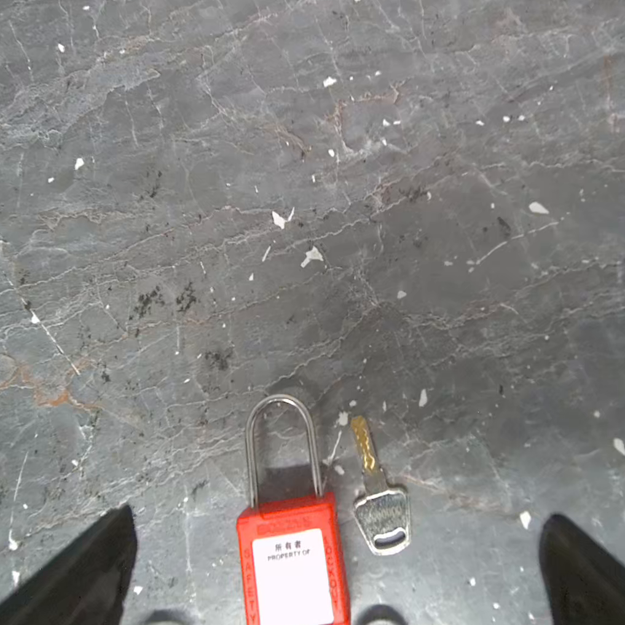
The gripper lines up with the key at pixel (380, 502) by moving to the right.
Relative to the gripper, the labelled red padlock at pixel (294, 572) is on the left.
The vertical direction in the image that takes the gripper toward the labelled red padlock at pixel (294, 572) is down.
